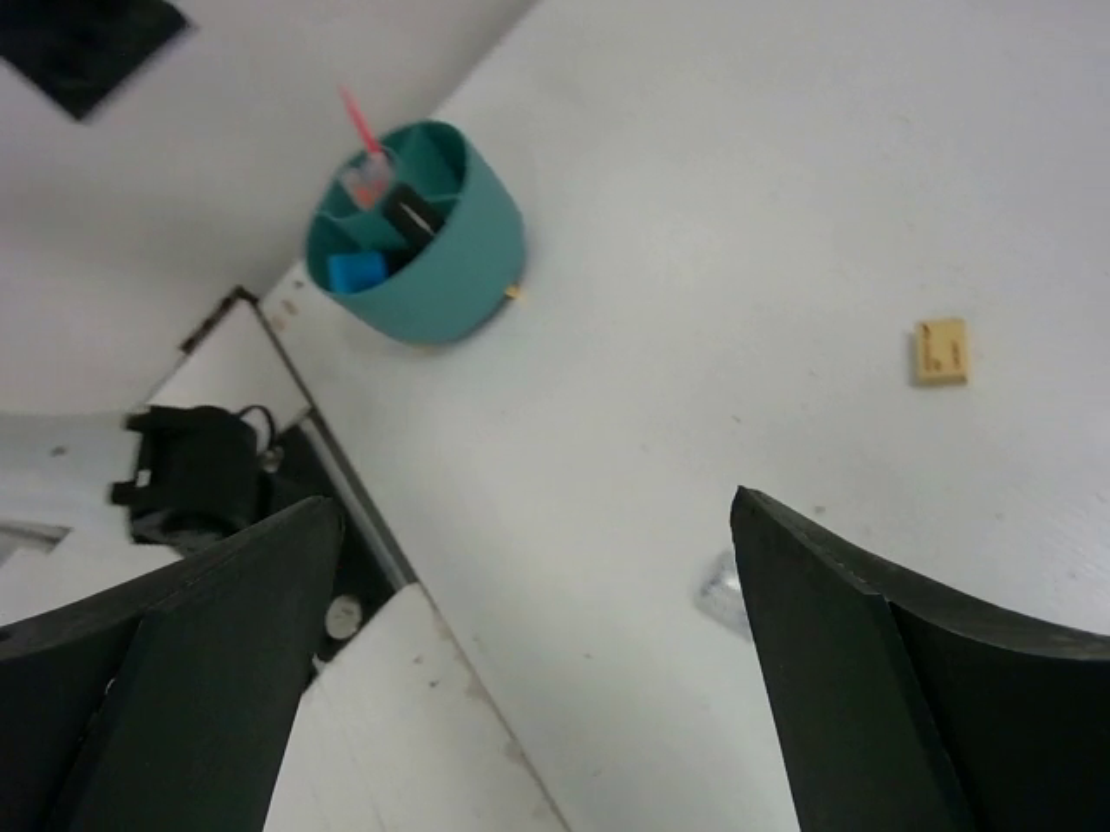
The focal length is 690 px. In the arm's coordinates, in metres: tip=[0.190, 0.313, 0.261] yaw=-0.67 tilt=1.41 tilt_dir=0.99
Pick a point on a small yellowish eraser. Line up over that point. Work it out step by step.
Small yellowish eraser: pixel (942, 338)
Going straight down, the gripper lands at: (775, 672)
Error right in the picture: about 0.111 m
Error up in the picture: about 0.149 m
Picture right, in the arm's axes = (cos(yaw), sin(yaw)) = (cos(-0.67), sin(-0.67)) = (0.784, -0.621)
Picture up, in the arm's axes = (-sin(yaw), cos(yaw)) = (0.621, 0.784)
Move = error right * picture right + error up * picture up = 0.111 * (0.784, -0.621) + 0.149 * (0.621, 0.784) = (0.180, 0.048) m
Goal = tip + move = (0.190, 0.313) + (0.180, 0.048) = (0.370, 0.361) m
Distance to move = sqrt(0.180^2 + 0.048^2) = 0.186 m
Lined up to begin with (within 0.02 m)? 0.186 >= 0.02, so no
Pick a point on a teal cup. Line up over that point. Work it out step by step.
Teal cup: pixel (453, 286)
Going straight down, the gripper lands at: (775, 672)
Error right in the picture: about -0.158 m
Error up in the picture: about 0.250 m
Picture right, in the arm's axes = (cos(yaw), sin(yaw)) = (cos(-0.67), sin(-0.67)) = (0.784, -0.621)
Picture up, in the arm's axes = (-sin(yaw), cos(yaw)) = (0.621, 0.784)
Move = error right * picture right + error up * picture up = -0.158 * (0.784, -0.621) + 0.250 * (0.621, 0.784) = (0.031, 0.294) m
Goal = tip + move = (0.190, 0.313) + (0.031, 0.294) = (0.221, 0.607) m
Distance to move = sqrt(0.031^2 + 0.294^2) = 0.296 m
Lined up to begin with (within 0.02 m)? 0.296 >= 0.02, so no
